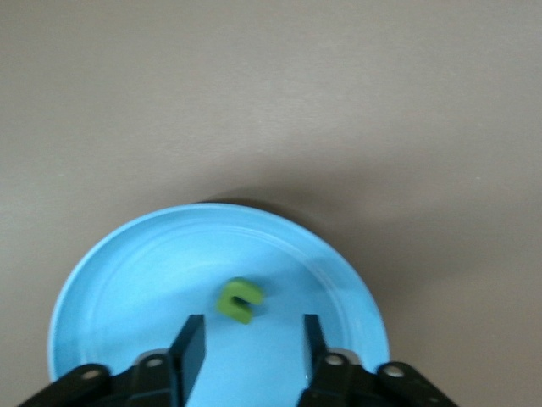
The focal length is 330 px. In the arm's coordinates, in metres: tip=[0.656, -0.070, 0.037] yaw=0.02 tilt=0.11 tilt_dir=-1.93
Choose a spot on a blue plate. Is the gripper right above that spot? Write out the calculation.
Blue plate: pixel (127, 287)
Where the gripper would land: (258, 301)
Gap right in the image ≈ -0.080 m
Gap up in the image ≈ 0.009 m
Image right, in the arm's axes = (cos(yaw), sin(yaw)) = (cos(0.02), sin(0.02)) = (1.000, 0.020)
Image up, in the arm's axes = (-sin(yaw), cos(yaw)) = (-0.020, 1.000)
Move = gap right · image right + gap up · image up = -0.080 · (1.000, 0.020) + 0.009 · (-0.020, 1.000) = (-0.080, 0.007) m
Goal = tip + move = (0.656, -0.070) + (-0.080, 0.007) = (0.576, -0.063) m
Length of the move = √((-0.080)² + 0.007²) = 0.080 m
Lined up (within 0.02 m)? 0.080 ≥ 0.02, so no
